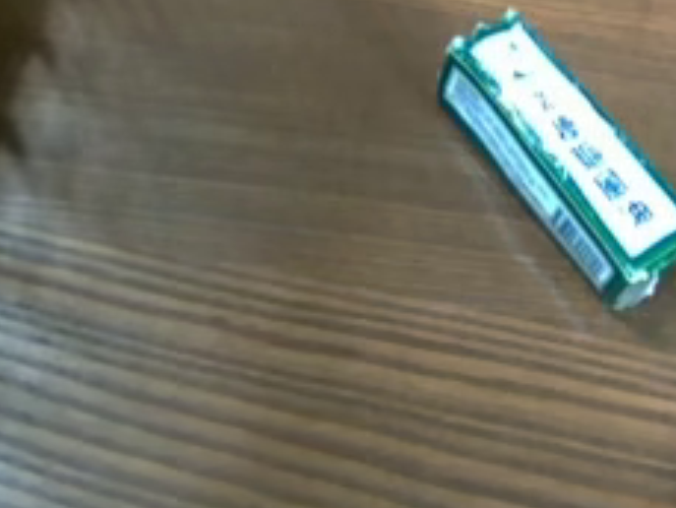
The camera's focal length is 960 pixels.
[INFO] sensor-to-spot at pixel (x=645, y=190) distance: 283 mm.
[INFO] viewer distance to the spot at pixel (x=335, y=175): 312 mm.
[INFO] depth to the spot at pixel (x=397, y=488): 267 mm.
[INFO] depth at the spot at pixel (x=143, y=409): 273 mm.
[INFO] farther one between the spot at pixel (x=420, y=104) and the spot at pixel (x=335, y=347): The spot at pixel (x=420, y=104).
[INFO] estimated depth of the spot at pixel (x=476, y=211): 310 mm.
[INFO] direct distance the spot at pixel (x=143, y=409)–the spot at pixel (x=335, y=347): 57 mm.
